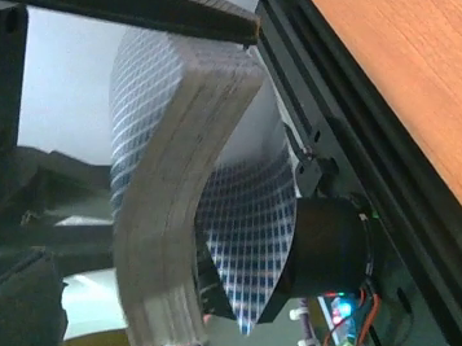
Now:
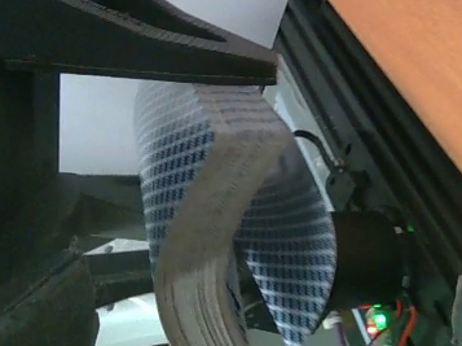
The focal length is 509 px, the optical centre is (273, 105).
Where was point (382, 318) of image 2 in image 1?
[347, 307]
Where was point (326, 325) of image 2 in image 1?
[293, 316]
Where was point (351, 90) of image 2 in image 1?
[322, 77]
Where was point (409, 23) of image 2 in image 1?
[378, 7]
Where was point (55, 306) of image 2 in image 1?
on the gripper
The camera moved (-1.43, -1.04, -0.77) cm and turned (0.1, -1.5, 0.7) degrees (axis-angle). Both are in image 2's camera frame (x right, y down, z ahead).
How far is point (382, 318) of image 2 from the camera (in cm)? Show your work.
Same point in image 1: (347, 307)
Lens distortion: small
Without the rotation = (347, 307) rotated by (-0.1, 1.5, -0.7) degrees = (363, 308)
Disparity in x = 363 - 382 = -19 px
Pixels from centre = 363 - 273 = 90 px
Depth = (focal length * move right - pixels from centre * move ahead) / disparity = (509 * (-1.43) - 90 * (-0.77)) / (-19) = (-727.87 - (-69.3)) / (-19) = -658.57 / (-19) = 34.7 cm
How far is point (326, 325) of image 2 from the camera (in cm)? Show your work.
Same point in image 1: (293, 316)
Lens distortion: small
Without the rotation = (293, 316) rotated by (-0.1, 1.5, -0.7) degrees = (309, 317)
Disparity in x = 309 - 326 = -17 px
Pixels from centre = 309 - 273 = 36 px
Depth = (focal length * move right - pixels from centre * move ahead) / disparity = (509 * (-1.43) - 36 * (-0.77)) / (-17) = (-727.87 - (-27.72)) / (-17) = -700.15 / (-17) = 41.2 cm
